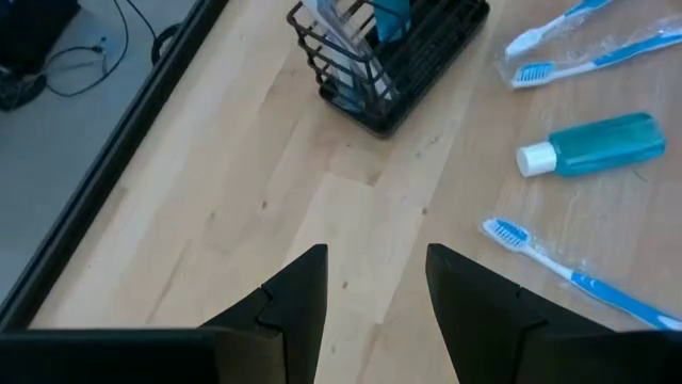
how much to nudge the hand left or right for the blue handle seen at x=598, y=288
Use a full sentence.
In the left-right direction, the blue handle seen at x=598, y=288 is displaced from the claw by 15.7 centimeters to the right.

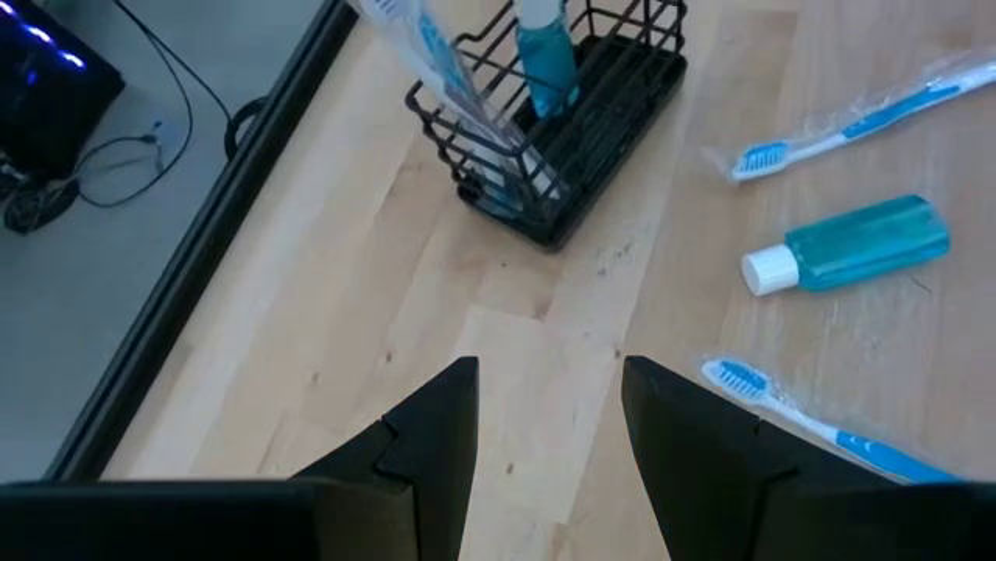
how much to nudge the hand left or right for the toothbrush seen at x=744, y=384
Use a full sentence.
In the left-right direction, the toothbrush seen at x=744, y=384 is displaced from the claw by 10.6 centimeters to the right.

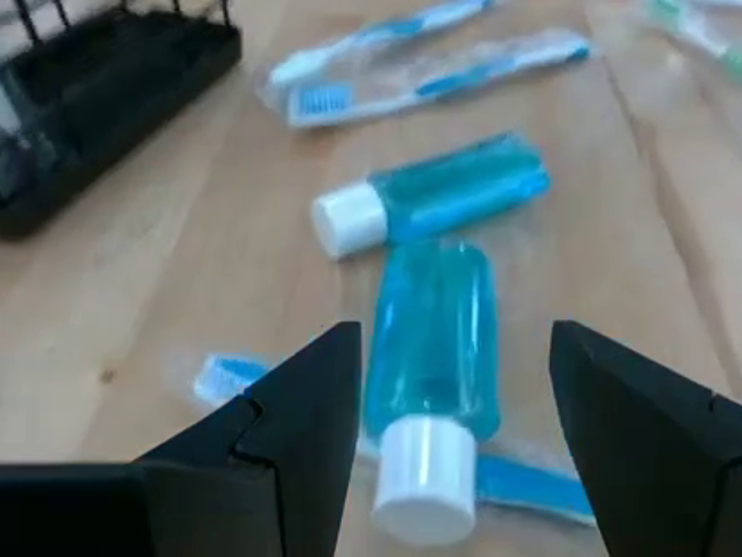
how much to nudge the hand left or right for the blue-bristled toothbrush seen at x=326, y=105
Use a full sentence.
In the left-right direction, the blue-bristled toothbrush seen at x=326, y=105 is displaced from the claw by 4.4 centimeters to the left.

